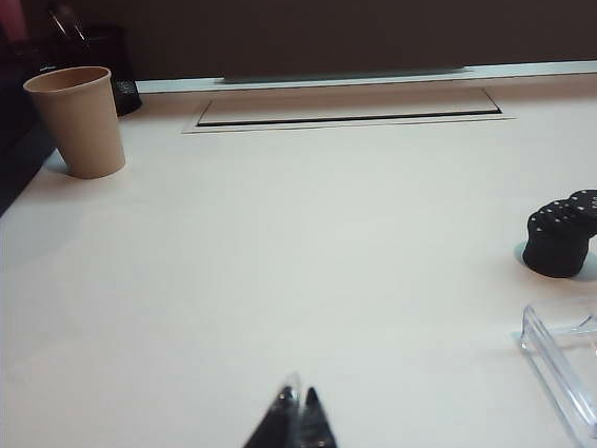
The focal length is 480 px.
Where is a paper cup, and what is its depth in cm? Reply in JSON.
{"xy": [74, 102], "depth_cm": 43.1}
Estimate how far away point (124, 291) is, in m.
0.333
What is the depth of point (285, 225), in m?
0.395
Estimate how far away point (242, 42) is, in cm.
65.7
